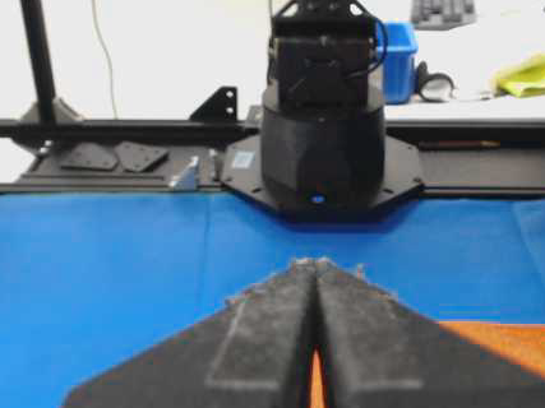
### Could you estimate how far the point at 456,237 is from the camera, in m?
approx. 0.622 m

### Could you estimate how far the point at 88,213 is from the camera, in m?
approx. 0.670 m

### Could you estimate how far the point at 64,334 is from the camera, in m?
approx. 0.543 m

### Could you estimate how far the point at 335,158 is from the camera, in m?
approx. 0.628 m

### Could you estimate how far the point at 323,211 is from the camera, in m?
approx. 0.630 m

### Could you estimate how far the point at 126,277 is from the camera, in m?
approx. 0.595 m

